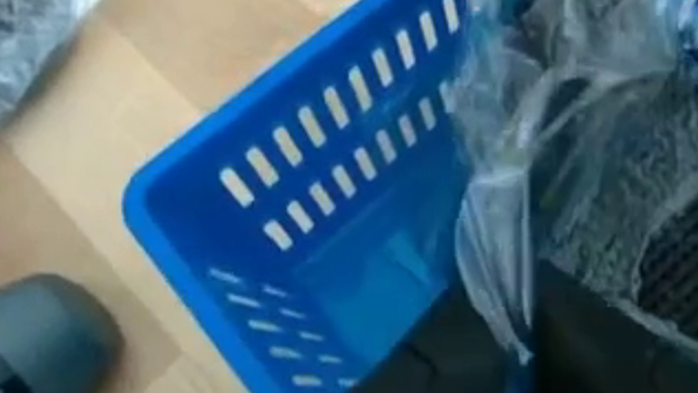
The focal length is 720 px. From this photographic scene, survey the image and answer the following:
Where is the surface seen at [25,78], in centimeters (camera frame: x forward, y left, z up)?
(22.3, 9.4, 3.5)

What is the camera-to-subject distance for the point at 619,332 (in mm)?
77

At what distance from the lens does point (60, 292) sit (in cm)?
18.4

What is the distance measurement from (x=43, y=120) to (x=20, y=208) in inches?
1.08

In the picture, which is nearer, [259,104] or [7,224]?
[259,104]

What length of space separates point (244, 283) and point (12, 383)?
58mm

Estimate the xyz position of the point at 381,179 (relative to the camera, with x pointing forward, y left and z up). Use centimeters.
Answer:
(18.3, -0.9, 0.4)

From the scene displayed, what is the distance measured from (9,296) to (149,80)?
73mm

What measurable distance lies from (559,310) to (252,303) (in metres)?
0.077

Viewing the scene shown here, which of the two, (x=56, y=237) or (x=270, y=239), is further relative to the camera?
(x=56, y=237)

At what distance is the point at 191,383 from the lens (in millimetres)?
181

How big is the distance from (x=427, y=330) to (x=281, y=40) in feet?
0.495

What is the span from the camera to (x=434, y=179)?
18.9 cm

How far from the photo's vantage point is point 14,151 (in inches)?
8.53

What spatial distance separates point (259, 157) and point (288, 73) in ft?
0.170

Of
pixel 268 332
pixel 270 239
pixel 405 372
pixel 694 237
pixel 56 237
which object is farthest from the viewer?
pixel 56 237

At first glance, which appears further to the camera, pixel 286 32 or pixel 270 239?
pixel 286 32

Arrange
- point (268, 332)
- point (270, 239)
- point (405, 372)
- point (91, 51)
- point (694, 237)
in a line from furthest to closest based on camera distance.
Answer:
point (91, 51)
point (270, 239)
point (268, 332)
point (694, 237)
point (405, 372)

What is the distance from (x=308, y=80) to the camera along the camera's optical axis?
0.145m

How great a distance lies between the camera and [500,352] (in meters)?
0.076

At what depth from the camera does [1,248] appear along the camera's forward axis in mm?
205

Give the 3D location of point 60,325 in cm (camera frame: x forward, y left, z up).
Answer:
(17.6, 6.5, -2.9)

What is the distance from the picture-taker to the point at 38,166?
21.3 centimetres
